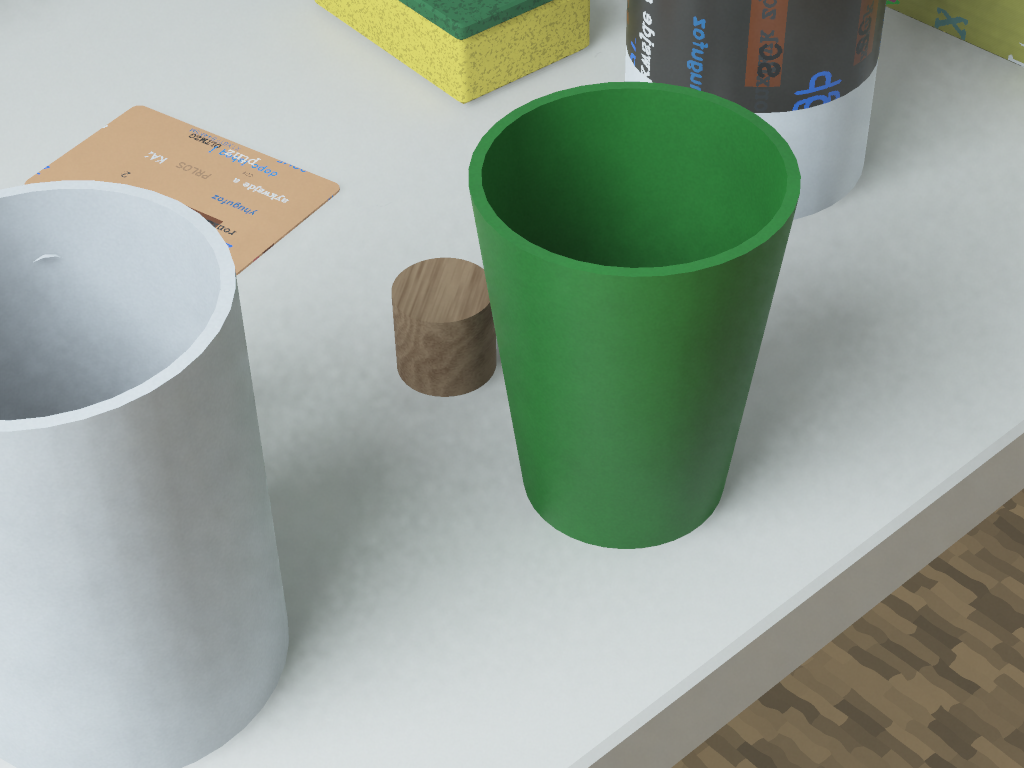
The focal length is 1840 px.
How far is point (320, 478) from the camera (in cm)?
47.9
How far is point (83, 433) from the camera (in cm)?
34.0
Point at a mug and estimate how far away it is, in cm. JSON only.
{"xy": [128, 486], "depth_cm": 35.3}
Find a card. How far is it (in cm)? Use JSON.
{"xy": [199, 177], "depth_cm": 57.7}
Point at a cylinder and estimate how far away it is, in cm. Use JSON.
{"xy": [443, 327], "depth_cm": 48.4}
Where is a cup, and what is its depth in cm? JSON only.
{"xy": [624, 340], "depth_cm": 40.1}
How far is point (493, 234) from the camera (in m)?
0.401
